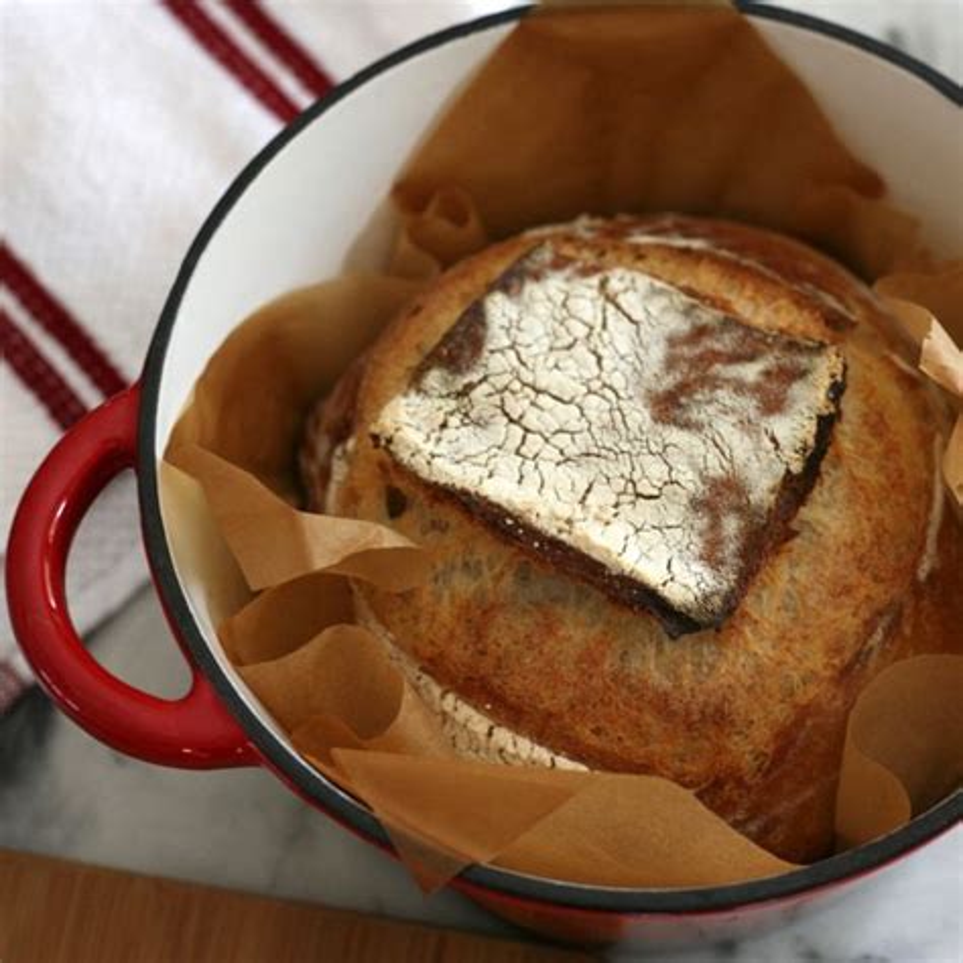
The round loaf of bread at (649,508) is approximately 17.7 centimetres in width.
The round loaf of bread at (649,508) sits 68.3 centimetres from the camera.
